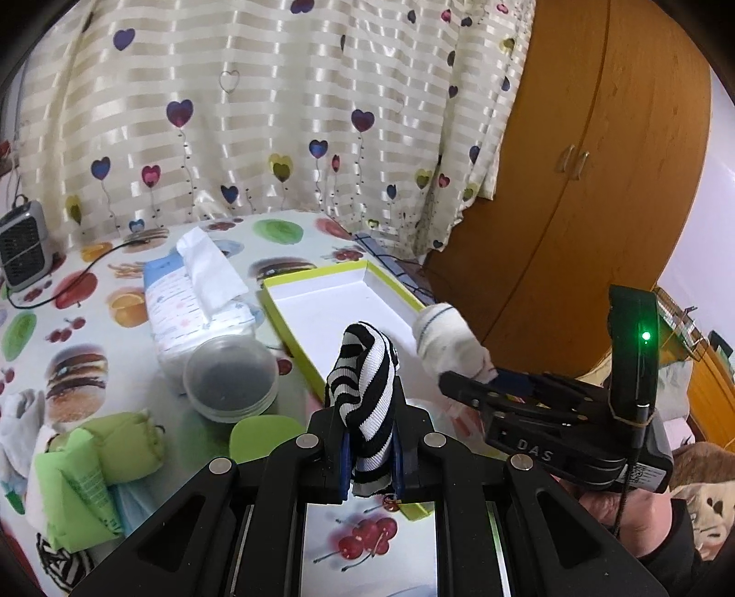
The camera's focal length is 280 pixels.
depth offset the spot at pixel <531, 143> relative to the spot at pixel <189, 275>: 47 centimeters
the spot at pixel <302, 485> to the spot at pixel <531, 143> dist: 102 centimeters
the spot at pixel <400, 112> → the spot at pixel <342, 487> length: 84 centimeters
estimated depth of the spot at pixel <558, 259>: 73 centimeters
